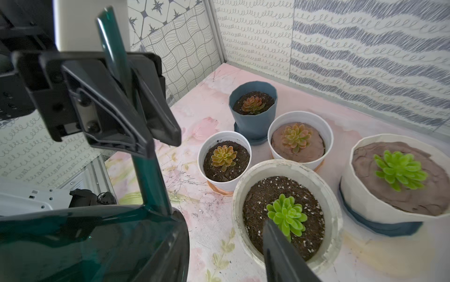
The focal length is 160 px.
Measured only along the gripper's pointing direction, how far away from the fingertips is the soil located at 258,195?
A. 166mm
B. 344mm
A. 166mm

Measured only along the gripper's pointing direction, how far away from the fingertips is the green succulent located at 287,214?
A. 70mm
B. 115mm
B. 115mm

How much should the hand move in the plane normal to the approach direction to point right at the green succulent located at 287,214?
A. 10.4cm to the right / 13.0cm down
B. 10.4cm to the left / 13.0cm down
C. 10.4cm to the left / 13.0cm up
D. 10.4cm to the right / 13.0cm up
A. 10.4cm to the right / 13.0cm down

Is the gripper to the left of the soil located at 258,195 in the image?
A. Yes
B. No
A. Yes

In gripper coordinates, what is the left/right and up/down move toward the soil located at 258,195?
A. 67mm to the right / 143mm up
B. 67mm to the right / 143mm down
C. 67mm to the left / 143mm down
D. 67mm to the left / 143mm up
B. 67mm to the right / 143mm down

